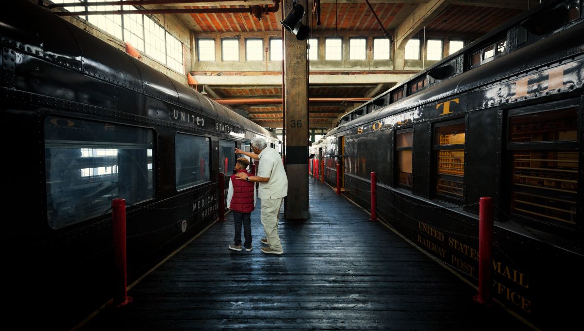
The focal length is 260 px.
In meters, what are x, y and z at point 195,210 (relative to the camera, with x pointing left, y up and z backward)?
(2.00, -0.94, -5.41)

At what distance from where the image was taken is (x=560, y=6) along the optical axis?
118 inches

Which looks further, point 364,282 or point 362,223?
point 362,223

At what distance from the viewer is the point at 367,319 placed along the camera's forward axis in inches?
105

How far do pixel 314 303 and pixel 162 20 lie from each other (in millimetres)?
13023

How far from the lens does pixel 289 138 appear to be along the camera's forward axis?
6.42 m

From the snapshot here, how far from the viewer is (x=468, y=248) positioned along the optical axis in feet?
11.6

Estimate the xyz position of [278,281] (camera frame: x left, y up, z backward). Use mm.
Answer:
(183, -1532, -3443)

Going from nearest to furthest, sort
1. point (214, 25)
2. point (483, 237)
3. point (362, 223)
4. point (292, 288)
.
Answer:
1. point (483, 237)
2. point (292, 288)
3. point (362, 223)
4. point (214, 25)

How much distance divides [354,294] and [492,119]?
2731 millimetres

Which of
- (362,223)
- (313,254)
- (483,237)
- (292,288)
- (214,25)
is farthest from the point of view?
(214,25)

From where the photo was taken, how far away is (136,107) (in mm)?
3514

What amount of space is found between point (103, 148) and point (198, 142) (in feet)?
8.40

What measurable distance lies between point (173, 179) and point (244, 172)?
4.33 ft

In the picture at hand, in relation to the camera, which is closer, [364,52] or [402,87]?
[402,87]

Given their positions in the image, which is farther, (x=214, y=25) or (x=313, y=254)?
(x=214, y=25)

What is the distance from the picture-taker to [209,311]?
9.23 ft

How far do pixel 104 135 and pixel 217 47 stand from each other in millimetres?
13517

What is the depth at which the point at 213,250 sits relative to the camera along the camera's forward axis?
14.9 feet

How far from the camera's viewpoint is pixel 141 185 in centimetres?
380

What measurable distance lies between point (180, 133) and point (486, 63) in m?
4.96

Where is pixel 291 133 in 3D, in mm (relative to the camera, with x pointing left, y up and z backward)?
(18, 793, -6426)

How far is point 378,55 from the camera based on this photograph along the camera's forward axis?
14961 mm
